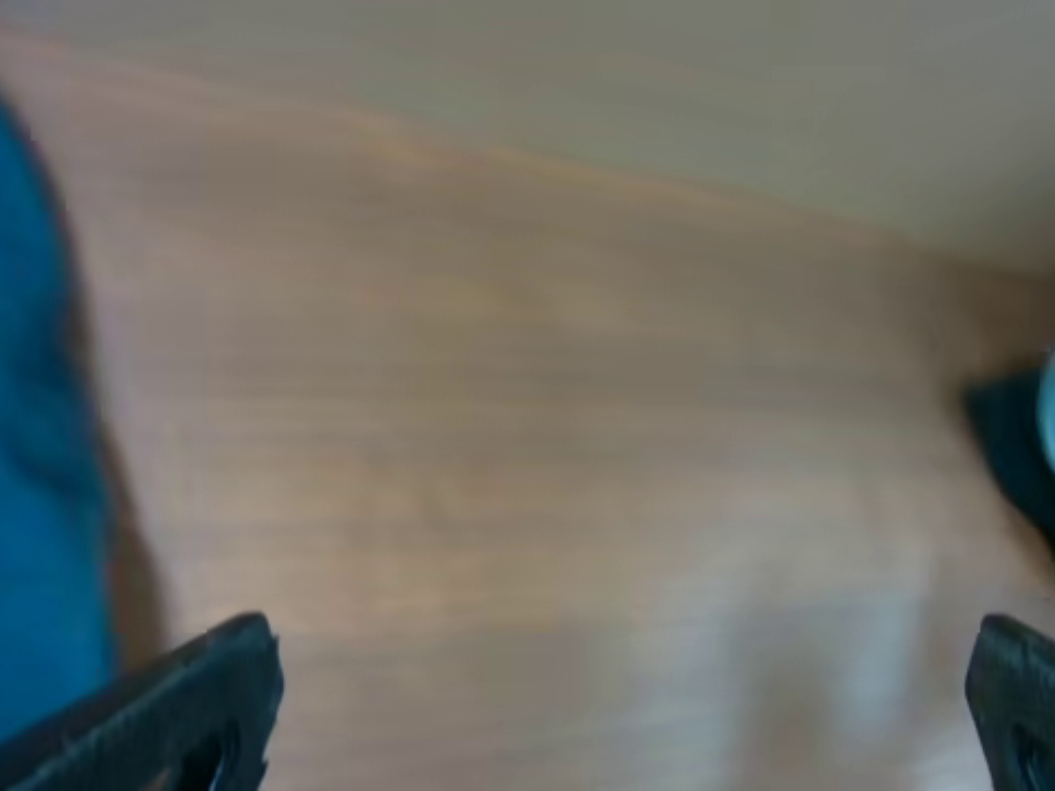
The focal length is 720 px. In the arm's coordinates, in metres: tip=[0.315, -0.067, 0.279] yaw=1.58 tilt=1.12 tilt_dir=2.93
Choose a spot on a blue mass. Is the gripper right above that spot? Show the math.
Blue mass: pixel (3, 442)
Going straight down, the gripper lands: below the image
Offset right in the image ≈ -0.169 m
Offset up in the image ≈ 0.117 m
Image right, in the arm's axes = (cos(yaw), sin(yaw)) = (cos(1.58), sin(1.58)) = (-0.009, 1.000)
Image up, in the arm's axes = (-sin(yaw), cos(yaw)) = (-1.000, -0.009)
Move = offset right × image right + offset up × image up = -0.169 × (-0.009, 1.000) + 0.117 × (-1.000, -0.009) = (-0.115, -0.170) m
New position = tip + move = (0.315, -0.067) + (-0.115, -0.170) = (0.200, -0.237) m
Distance to move = √((-0.115)² + (-0.170)²) = 0.205 m
Lined up (within 0.02 m)? 0.205 ≥ 0.02, so no
